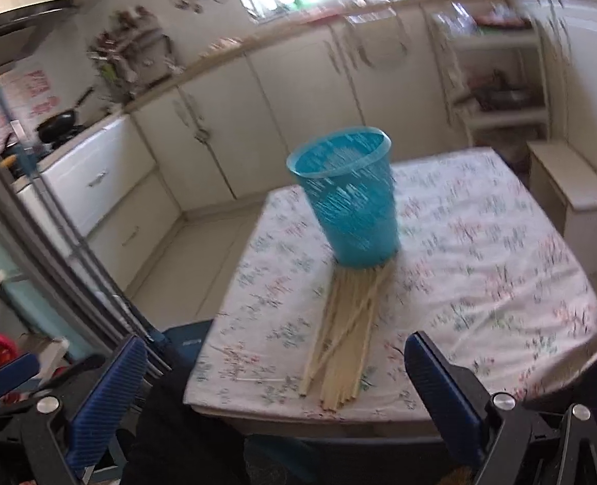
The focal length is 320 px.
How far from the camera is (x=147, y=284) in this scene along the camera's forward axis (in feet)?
4.334

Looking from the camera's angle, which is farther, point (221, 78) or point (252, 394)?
point (221, 78)

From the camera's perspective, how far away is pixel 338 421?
272mm

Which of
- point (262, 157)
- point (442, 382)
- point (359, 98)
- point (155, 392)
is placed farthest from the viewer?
point (262, 157)

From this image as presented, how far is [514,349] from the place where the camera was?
25.2cm

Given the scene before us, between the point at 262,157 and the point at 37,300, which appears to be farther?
the point at 262,157

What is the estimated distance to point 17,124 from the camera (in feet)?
3.874

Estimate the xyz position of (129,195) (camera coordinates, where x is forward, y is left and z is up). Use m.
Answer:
(1.410, 0.837, 0.238)

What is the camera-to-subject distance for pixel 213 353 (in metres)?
0.375

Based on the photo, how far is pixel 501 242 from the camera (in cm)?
35.4

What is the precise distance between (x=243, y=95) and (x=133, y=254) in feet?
3.027

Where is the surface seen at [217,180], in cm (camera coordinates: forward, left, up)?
(161.0, 42.2, 32.6)

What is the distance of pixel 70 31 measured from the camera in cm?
134.8

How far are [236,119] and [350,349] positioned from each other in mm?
1274

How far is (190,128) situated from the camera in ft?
4.615

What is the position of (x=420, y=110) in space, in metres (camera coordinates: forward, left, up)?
(1.184, -0.519, 0.551)

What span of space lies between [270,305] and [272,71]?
3.606 feet

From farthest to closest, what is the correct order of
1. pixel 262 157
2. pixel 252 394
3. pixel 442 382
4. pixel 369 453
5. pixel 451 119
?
pixel 262 157 > pixel 451 119 > pixel 369 453 > pixel 252 394 > pixel 442 382

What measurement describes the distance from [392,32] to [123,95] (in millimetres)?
1287

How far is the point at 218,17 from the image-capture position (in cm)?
144.9

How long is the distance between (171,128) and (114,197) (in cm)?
44.3

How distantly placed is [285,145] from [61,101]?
1.529 metres

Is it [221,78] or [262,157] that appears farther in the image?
[262,157]
